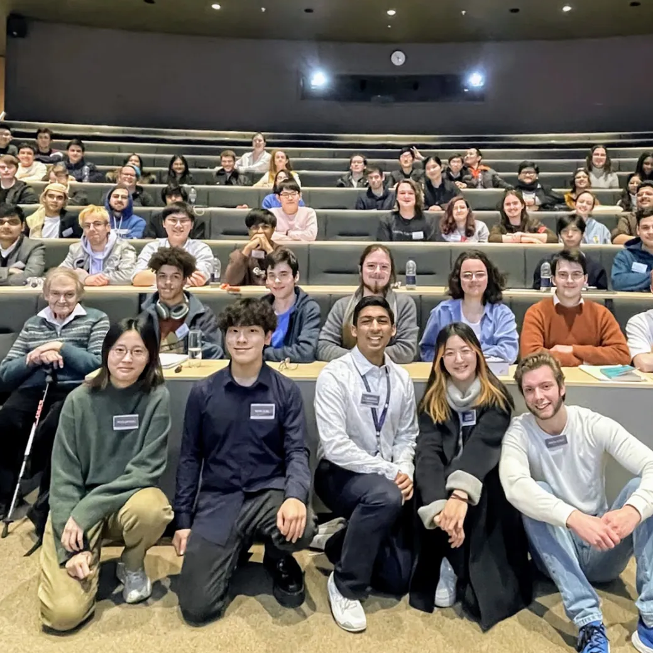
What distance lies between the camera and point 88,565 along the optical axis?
1677 millimetres

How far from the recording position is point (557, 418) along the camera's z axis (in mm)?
1611

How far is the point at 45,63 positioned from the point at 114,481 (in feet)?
31.3

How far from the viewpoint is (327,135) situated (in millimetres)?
9102

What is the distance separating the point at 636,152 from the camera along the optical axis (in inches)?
272

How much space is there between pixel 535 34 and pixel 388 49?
240cm

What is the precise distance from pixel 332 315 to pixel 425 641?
1354mm

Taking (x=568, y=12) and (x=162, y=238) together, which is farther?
(x=568, y=12)

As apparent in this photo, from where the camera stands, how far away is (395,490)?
5.45 feet

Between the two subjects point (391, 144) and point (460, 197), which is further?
point (391, 144)

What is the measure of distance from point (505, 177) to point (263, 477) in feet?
17.7

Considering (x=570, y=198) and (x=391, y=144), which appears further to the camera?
(x=391, y=144)

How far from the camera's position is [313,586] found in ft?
5.96

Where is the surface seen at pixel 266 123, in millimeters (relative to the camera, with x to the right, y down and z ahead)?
(-1016, -3490, 9557)

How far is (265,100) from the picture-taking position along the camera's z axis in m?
9.46

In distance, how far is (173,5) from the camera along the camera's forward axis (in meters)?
7.90

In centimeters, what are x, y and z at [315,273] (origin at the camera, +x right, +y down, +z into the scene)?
(-6, -34, 348)

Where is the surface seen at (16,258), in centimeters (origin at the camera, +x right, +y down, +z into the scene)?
(-168, -38, 324)

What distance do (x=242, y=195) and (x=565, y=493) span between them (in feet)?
13.1

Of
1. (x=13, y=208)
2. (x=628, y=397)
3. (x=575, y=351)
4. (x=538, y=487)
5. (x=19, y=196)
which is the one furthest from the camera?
(x=19, y=196)

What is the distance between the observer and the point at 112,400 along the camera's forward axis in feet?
6.10

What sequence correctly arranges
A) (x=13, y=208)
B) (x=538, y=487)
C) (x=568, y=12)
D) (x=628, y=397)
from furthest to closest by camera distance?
(x=568, y=12), (x=13, y=208), (x=628, y=397), (x=538, y=487)

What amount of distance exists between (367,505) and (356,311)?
60cm
